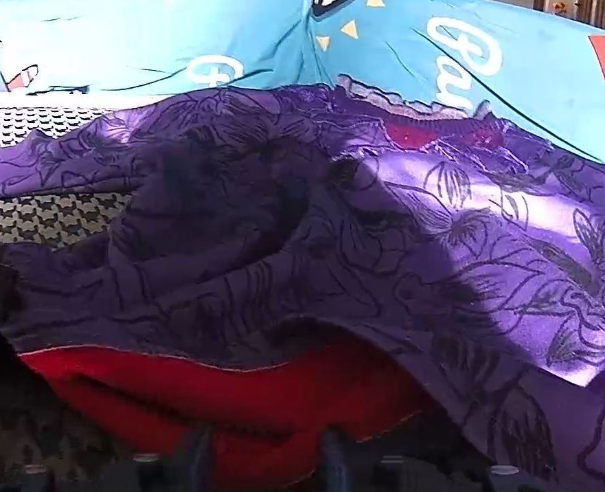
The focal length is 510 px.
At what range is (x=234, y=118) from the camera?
0.481m

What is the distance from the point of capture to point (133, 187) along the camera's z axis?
388 millimetres

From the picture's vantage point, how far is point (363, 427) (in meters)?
0.180

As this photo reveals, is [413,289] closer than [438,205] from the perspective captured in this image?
Yes

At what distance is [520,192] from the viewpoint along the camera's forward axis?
14.26 inches

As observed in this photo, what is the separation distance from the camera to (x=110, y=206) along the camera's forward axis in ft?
1.223

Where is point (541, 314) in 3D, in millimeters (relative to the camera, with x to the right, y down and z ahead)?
(123, 32, 241)

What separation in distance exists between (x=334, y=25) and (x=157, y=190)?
1.173ft

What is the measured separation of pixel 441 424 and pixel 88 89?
25.57 inches

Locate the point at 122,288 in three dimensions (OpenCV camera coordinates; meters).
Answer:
(-0.087, 0.020, 0.237)

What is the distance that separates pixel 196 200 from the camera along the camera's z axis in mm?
333

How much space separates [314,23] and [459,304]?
1.335ft

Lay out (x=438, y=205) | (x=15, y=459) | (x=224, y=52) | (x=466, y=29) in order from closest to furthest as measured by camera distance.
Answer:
(x=15, y=459) < (x=438, y=205) < (x=466, y=29) < (x=224, y=52)

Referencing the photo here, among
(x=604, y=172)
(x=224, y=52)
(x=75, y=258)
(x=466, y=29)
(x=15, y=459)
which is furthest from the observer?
(x=224, y=52)

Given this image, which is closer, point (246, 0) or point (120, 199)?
point (120, 199)

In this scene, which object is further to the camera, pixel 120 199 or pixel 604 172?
pixel 604 172

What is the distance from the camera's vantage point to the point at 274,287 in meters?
0.254

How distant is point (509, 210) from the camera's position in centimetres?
36.3

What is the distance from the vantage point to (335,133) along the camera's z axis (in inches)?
18.02

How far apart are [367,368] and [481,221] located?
0.171 metres

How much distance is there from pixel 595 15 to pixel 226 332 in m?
4.955

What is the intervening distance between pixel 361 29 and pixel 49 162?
35.9cm

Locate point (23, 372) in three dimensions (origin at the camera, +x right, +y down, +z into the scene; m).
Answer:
(-0.127, 0.055, 0.203)
